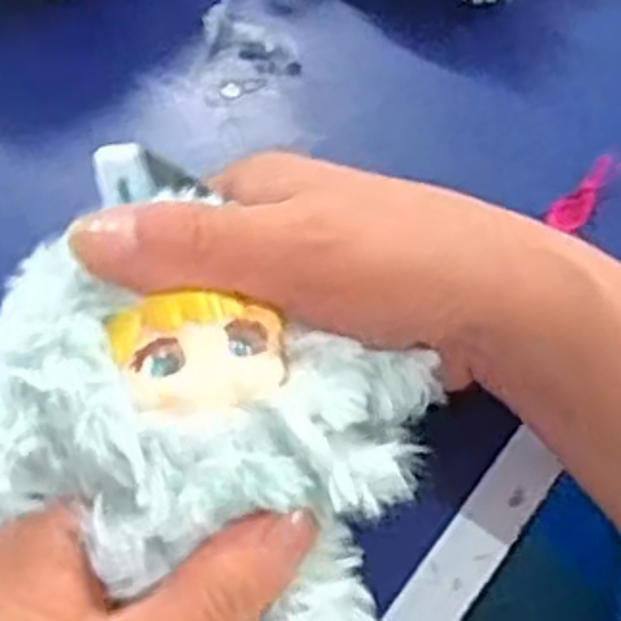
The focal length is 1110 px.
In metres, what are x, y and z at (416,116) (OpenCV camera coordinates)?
(0.041, -0.075, 0.425)

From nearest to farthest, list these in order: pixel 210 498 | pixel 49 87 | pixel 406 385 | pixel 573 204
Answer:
pixel 210 498 < pixel 406 385 < pixel 573 204 < pixel 49 87

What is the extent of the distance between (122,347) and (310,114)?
0.17 m

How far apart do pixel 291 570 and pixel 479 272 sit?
92 millimetres

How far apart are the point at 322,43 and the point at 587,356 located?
0.645 feet

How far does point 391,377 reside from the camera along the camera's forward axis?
1.018 feet

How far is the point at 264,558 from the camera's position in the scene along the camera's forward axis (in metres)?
0.28

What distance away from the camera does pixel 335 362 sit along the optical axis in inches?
11.63

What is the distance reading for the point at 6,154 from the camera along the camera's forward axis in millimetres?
426

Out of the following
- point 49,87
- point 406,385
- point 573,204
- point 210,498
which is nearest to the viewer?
point 210,498

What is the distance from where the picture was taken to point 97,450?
27.3 centimetres

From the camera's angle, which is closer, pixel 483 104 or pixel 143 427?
pixel 143 427

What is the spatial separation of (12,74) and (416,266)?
8.77 inches

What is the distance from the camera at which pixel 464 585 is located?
33.7 centimetres

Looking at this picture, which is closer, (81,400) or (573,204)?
(81,400)

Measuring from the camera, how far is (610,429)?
0.32 meters

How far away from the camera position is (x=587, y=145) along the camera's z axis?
40.6cm

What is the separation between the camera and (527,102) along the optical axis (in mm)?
420

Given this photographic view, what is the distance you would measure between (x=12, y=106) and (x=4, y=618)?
0.23 metres

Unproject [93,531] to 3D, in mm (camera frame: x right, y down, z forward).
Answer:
(-51, 52, 272)

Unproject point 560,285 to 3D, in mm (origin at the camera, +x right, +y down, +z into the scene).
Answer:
(69, -7, 302)

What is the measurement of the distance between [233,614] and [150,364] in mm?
65

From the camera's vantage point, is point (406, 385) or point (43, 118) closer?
point (406, 385)
